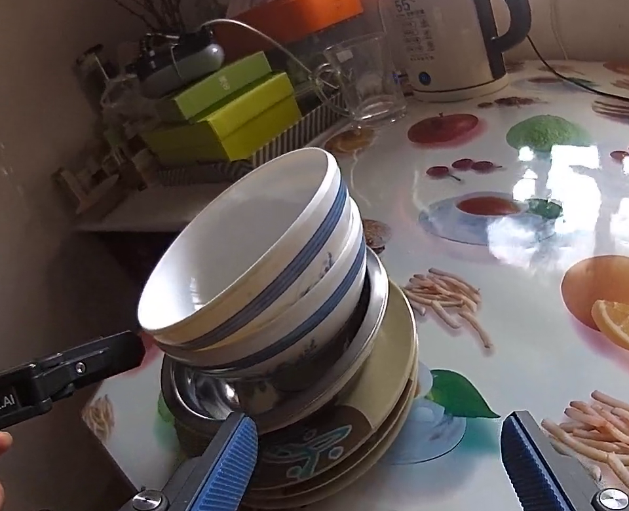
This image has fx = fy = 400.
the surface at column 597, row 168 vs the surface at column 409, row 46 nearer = surface at column 597, row 168
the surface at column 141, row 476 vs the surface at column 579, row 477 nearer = surface at column 579, row 477
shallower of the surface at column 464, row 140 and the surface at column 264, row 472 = surface at column 264, row 472
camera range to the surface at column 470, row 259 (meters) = 0.255
